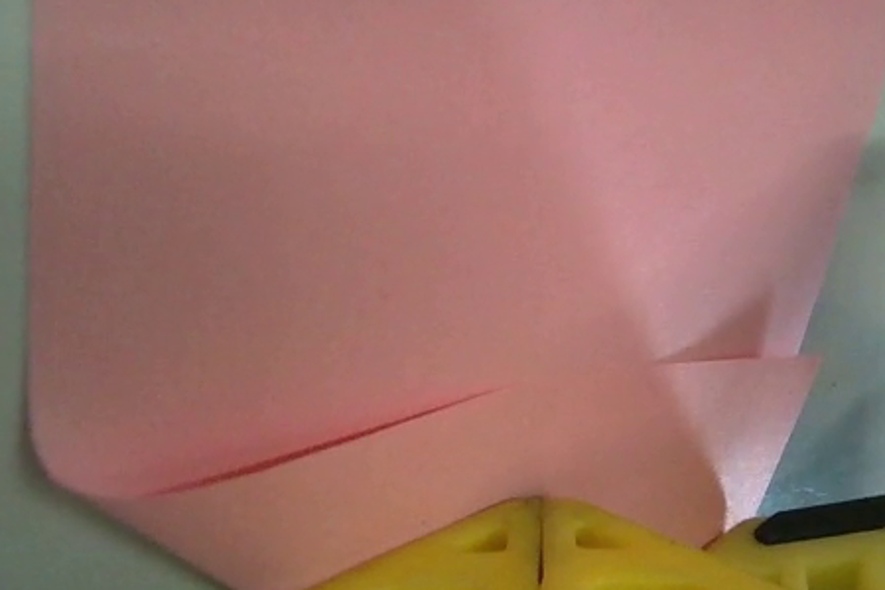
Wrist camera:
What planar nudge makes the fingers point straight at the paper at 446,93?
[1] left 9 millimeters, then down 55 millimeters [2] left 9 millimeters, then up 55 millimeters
[2]
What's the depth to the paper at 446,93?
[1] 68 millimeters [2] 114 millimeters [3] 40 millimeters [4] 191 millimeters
[1]
